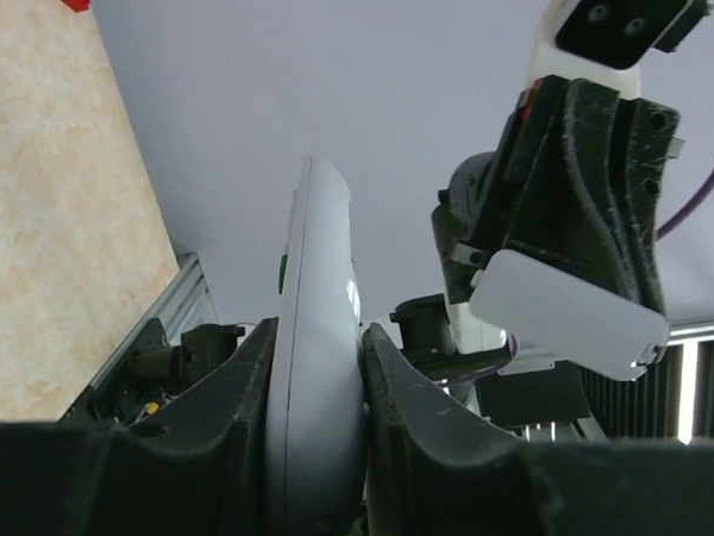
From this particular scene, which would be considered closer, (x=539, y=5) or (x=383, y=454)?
(x=383, y=454)

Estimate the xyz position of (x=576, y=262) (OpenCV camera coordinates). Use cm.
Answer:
(8.9, -0.2, 21.6)

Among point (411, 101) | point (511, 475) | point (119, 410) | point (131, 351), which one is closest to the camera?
point (511, 475)

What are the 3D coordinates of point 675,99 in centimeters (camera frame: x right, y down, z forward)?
(46.9, -24.9, 79.1)

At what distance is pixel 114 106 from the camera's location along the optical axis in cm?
70.4

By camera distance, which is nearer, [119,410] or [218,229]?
[119,410]

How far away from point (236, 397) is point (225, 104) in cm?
78.1

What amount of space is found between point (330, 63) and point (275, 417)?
760mm

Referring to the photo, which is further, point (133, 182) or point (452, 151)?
point (452, 151)

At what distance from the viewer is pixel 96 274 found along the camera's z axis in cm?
59.3

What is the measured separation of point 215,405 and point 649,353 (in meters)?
0.150

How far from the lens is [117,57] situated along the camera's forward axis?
0.762 metres

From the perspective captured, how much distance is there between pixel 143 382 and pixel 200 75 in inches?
18.44

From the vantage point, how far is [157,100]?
31.03 inches

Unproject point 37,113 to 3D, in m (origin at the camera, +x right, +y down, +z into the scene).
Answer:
(-0.347, -0.167, 0.529)

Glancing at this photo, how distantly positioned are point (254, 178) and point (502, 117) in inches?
15.91

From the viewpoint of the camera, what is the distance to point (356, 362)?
111mm

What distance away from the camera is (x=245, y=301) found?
93.6 centimetres

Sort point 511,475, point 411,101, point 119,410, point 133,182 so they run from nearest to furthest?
point 511,475
point 119,410
point 133,182
point 411,101

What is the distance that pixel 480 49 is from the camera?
30.15 inches

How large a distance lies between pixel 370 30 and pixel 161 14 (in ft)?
1.024

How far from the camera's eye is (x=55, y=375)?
1.615ft

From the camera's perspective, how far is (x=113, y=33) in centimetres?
74.9
